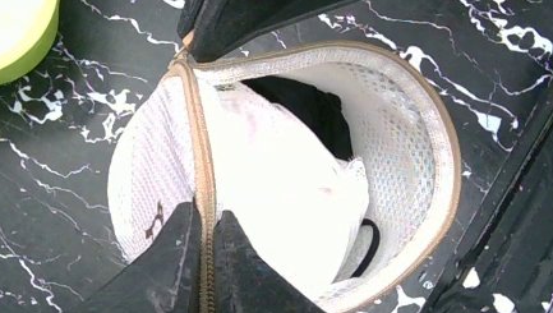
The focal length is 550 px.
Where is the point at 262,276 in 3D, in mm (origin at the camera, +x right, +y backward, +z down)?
(-3, -94, 20)

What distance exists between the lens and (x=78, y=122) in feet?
1.370

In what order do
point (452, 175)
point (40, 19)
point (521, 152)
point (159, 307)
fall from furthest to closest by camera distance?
point (521, 152) > point (40, 19) > point (452, 175) > point (159, 307)

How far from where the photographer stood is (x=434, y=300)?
42.4 cm

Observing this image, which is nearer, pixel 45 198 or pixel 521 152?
pixel 45 198

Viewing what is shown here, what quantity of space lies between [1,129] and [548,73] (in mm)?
435

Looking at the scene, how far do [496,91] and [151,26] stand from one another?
279 millimetres

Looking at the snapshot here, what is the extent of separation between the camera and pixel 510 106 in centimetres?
45.4

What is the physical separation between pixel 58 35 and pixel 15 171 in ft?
0.377

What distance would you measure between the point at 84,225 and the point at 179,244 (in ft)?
1.063

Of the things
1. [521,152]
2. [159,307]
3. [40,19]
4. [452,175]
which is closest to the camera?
[159,307]

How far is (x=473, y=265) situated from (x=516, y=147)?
9.8 centimetres

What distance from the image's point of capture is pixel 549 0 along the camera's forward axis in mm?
474

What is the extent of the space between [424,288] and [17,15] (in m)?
0.363

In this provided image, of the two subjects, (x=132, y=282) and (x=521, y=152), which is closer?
(x=132, y=282)

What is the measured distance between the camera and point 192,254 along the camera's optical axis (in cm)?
10.5

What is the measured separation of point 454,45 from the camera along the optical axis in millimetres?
459

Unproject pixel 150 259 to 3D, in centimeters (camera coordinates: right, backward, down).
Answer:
(-2.3, -9.9, 1.9)

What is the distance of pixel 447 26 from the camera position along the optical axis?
1.513ft

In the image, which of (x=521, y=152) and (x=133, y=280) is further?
(x=521, y=152)

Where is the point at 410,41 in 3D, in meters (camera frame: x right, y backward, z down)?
(0.106, -0.456, -0.092)

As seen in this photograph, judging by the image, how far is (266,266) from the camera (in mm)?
98

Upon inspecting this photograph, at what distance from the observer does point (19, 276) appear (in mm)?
393
